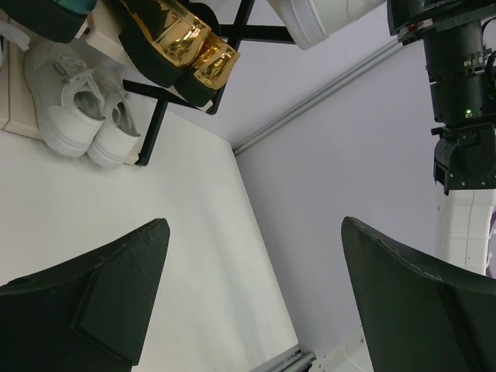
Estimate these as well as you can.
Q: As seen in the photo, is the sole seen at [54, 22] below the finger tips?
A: No.
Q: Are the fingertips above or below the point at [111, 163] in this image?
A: Below.
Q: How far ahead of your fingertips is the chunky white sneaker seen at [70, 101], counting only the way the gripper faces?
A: 30.6 cm.
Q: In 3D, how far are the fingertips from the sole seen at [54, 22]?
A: 28.1 cm.
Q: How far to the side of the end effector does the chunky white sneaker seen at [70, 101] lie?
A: Left by 27.9 cm.
